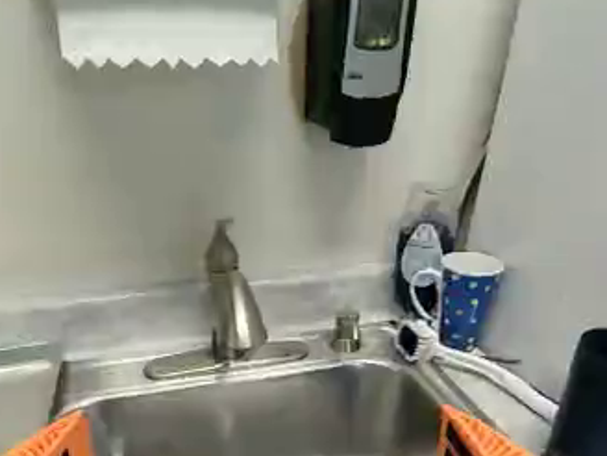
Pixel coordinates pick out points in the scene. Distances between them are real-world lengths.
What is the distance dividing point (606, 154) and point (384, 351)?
38.2 centimetres

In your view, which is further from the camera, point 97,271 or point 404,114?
point 404,114

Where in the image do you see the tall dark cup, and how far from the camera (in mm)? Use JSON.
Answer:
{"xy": [604, 414], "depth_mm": 420}

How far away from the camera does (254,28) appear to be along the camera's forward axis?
0.472 m

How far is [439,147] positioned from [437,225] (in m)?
0.126

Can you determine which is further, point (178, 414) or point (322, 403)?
point (322, 403)

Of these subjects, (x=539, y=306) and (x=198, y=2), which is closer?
(x=198, y=2)

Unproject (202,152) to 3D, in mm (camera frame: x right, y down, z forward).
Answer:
(-149, -107, 672)

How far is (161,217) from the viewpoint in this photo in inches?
26.74

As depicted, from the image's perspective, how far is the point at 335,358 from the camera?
2.264 ft

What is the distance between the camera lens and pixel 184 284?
714 mm

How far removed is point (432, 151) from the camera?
78.2cm

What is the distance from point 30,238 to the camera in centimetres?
62.4

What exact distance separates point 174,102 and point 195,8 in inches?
8.12

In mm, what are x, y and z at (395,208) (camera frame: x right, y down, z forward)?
(155, -28, 800)

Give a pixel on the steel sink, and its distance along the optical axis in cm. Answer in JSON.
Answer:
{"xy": [239, 432], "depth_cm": 64.0}

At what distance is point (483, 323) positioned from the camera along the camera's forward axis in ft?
2.308

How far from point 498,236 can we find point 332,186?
0.872ft

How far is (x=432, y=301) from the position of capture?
743 mm
